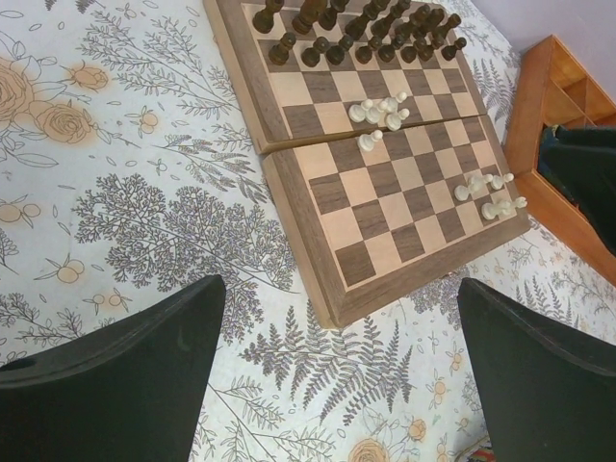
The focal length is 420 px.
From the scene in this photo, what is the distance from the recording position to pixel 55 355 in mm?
84

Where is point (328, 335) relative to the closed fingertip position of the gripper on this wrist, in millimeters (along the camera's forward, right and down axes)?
(183, 4, 64)

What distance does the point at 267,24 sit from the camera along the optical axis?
340 millimetres

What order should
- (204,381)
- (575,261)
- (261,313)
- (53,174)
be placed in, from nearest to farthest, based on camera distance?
1. (204,381)
2. (53,174)
3. (261,313)
4. (575,261)

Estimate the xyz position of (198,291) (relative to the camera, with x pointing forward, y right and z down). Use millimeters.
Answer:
(129, -33, 18)

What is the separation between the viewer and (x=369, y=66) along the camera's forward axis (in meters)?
0.39

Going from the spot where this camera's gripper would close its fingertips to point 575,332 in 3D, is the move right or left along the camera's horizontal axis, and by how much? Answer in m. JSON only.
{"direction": "right", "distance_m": 0.048}

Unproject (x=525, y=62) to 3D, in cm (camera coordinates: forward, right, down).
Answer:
(58.0, 32.0, -25.0)

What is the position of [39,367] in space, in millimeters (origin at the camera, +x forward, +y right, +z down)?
(75, -46, 23)

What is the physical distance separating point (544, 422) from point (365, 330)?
0.27 metres

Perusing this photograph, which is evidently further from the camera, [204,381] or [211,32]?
[211,32]

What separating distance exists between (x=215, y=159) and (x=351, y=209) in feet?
0.38

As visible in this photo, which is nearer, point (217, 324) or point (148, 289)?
point (217, 324)

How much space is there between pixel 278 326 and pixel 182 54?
0.23 metres

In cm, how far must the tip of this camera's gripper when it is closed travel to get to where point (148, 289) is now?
17.8

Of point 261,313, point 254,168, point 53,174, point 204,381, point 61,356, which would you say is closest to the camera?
point 61,356

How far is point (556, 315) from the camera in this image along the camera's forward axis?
0.48m

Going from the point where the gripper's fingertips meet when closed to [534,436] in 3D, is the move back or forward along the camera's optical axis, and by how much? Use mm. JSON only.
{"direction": "back", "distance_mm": 63}

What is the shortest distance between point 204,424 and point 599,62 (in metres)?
0.68

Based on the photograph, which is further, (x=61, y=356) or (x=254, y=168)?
(x=254, y=168)

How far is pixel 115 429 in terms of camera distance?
0.273 feet

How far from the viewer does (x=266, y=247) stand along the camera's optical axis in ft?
1.07

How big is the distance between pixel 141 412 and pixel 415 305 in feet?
1.05

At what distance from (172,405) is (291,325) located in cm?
21.4

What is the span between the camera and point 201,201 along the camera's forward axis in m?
0.31

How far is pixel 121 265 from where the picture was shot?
27.8 cm

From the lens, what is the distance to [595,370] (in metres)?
0.07
